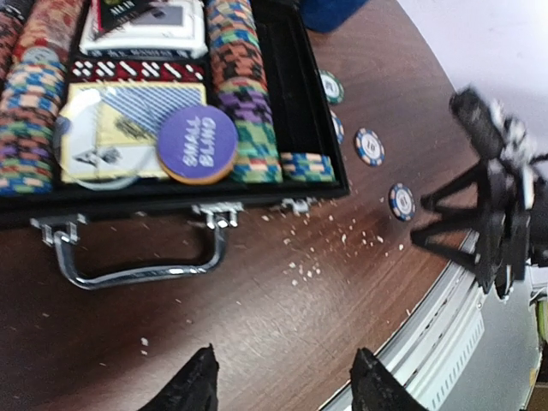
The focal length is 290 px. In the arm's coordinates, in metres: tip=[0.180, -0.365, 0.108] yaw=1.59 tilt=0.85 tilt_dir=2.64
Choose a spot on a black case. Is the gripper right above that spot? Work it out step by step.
Black case: pixel (303, 124)
Spot straight below the gripper: (211, 330)
Gap right in the image ≈ 0.061 m
Gap up in the image ≈ 0.160 m
Image right, in the arm's axes = (cos(yaw), sin(yaw)) = (cos(1.59), sin(1.59)) = (-0.019, 1.000)
Image up, in the arm's axes = (-sin(yaw), cos(yaw)) = (-1.000, -0.019)
Move = gap right * image right + gap up * image up = 0.061 * (-0.019, 1.000) + 0.160 * (-1.000, -0.019) = (-0.161, 0.058) m
Goal = tip + move = (0.180, -0.365) + (-0.161, 0.058) = (0.019, -0.307) m
Distance to move = sqrt((-0.161)^2 + 0.058^2) = 0.171 m
Lined up (within 0.02 m)? 0.171 >= 0.02, so no
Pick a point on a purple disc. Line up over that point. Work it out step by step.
Purple disc: pixel (199, 136)
Spot straight below the gripper: (211, 330)
Gap right in the image ≈ -0.027 m
Gap up in the image ≈ 0.111 m
Image right, in the arm's axes = (cos(yaw), sin(yaw)) = (cos(1.59), sin(1.59)) = (-0.019, 1.000)
Image up, in the arm's axes = (-sin(yaw), cos(yaw)) = (-1.000, -0.019)
Move = gap right * image right + gap up * image up = -0.027 * (-0.019, 1.000) + 0.111 * (-1.000, -0.019) = (-0.110, -0.029) m
Goal = tip + move = (0.180, -0.365) + (-0.110, -0.029) = (0.070, -0.394) m
Distance to move = sqrt((-0.110)^2 + (-0.029)^2) = 0.114 m
Lined up before moving (within 0.02 m)? 0.114 >= 0.02, so no
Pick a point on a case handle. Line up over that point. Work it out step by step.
Case handle: pixel (132, 276)
Spot straight below the gripper: (211, 330)
Gap right in the image ≈ -0.053 m
Gap up in the image ≈ 0.032 m
Image right, in the arm's axes = (cos(yaw), sin(yaw)) = (cos(1.59), sin(1.59)) = (-0.019, 1.000)
Image up, in the arm's axes = (-sin(yaw), cos(yaw)) = (-1.000, -0.019)
Move = gap right * image right + gap up * image up = -0.053 * (-0.019, 1.000) + 0.032 * (-1.000, -0.019) = (-0.031, -0.054) m
Goal = tip + move = (0.180, -0.365) + (-0.031, -0.054) = (0.149, -0.419) m
Distance to move = sqrt((-0.031)^2 + (-0.054)^2) = 0.062 m
Lined up before moving (within 0.02 m)? 0.062 >= 0.02, so no
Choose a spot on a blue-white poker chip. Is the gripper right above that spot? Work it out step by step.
Blue-white poker chip: pixel (402, 201)
Spot straight below the gripper: (211, 330)
Gap right in the image ≈ 0.198 m
Gap up in the image ≈ 0.120 m
Image right, in the arm's axes = (cos(yaw), sin(yaw)) = (cos(1.59), sin(1.59)) = (-0.019, 1.000)
Image up, in the arm's axes = (-sin(yaw), cos(yaw)) = (-1.000, -0.019)
Move = gap right * image right + gap up * image up = 0.198 * (-0.019, 1.000) + 0.120 * (-1.000, -0.019) = (-0.124, 0.196) m
Goal = tip + move = (0.180, -0.365) + (-0.124, 0.196) = (0.056, -0.169) m
Distance to move = sqrt((-0.124)^2 + 0.196^2) = 0.232 m
Lined up (within 0.02 m)? 0.232 >= 0.02, so no
